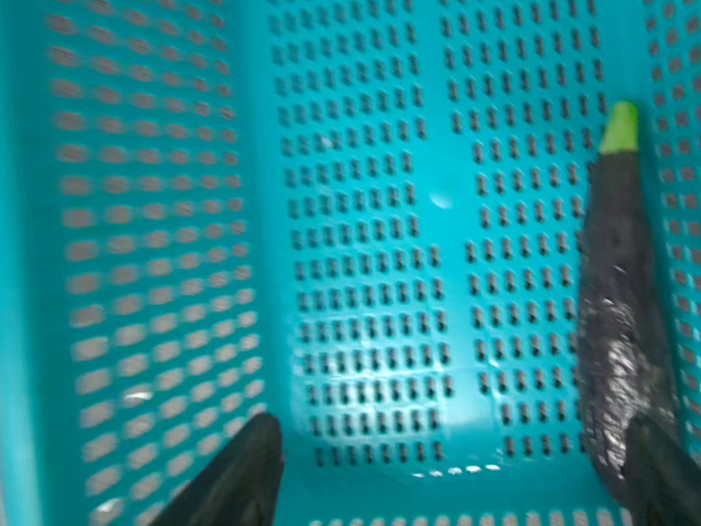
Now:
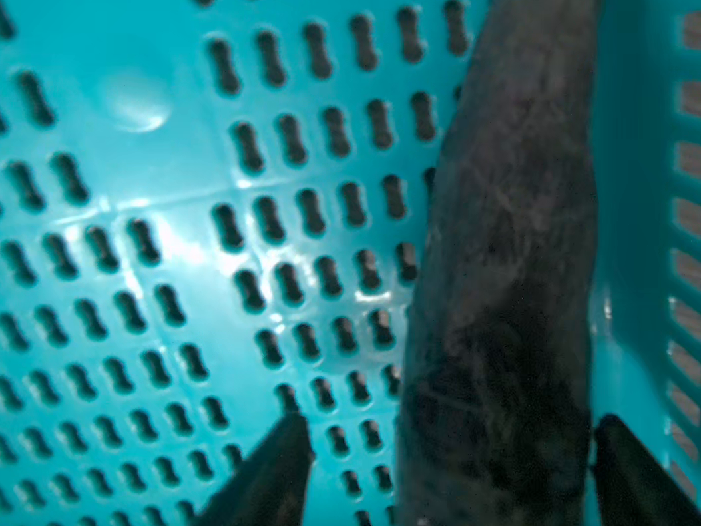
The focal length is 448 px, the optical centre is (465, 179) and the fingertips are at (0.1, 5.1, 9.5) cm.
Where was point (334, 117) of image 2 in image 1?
[519, 208]
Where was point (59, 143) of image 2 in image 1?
[412, 212]
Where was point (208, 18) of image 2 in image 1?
[478, 167]
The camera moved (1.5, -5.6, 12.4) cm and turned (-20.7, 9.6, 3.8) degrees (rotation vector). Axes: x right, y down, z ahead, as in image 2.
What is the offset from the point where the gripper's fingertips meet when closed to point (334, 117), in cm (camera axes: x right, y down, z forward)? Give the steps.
Same point in image 1: (519, 208)
Lens distortion: small
Corrected for the turn = (519, 208) rotated by (20.7, -9.6, -3.8) degrees = (440, 41)
Shift in x = 440 - 334 = 106 px
Pixels from centre = 440 - 465 = -25 px
Depth = (focal length · move right - pixels from centre · move ahead) / shift = (448 · 1.5 - (-25) · 12.4) / 106 = (672 - (-310)) / 106 = 982 / 106 = 9.3 cm
Right of the camera = (x - centre x) · depth / focal length = (334 - 465) · 9.3 / 448 = -2.7 cm
Down from the camera = (y - centre y) · depth / focal length = (117 - 179) · 9.3 / 448 = -1.3 cm
From the fingertips = (right, down, depth) - fingertips = (-2.7, -1.3, 9.3) - (0.1, 5.1, 9.5) = (-2.8, -6.4, -0.2) cm
Would closing now pinch that exact spot? no
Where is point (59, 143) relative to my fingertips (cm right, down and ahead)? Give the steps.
Same point in image 1: (412, 212)
Lens distortion: small
Corrected for the turn = (412, 212) rotated by (20.7, -9.6, -3.8) degrees = (326, 51)
Shift in x = 326 - 59 = 267 px
Pixels from centre = 326 - 465 = -139 px
Depth = (focal length · move right - pixels from centre · move ahead) / shift = (448 · 1.5 - (-139) · 12.4) / 267 = (672 - (-1723.6)) / 267 = 2395.6 / 267 = 9.0 cm
Right of the camera = (x - centre x) · depth / focal length = (59 - 465) · 9.0 / 448 = -8.2 cm
Down from the camera = (y - centre y) · depth / focal length = (143 - 179) · 9.0 / 448 = -0.7 cm
From the fingertips = (right, down, depth) - fingertips = (-8.2, -0.7, 9.0) - (0.1, 5.1, 9.5) = (-8.3, -5.8, -0.5) cm
Would closing now pinch that exact spot? no
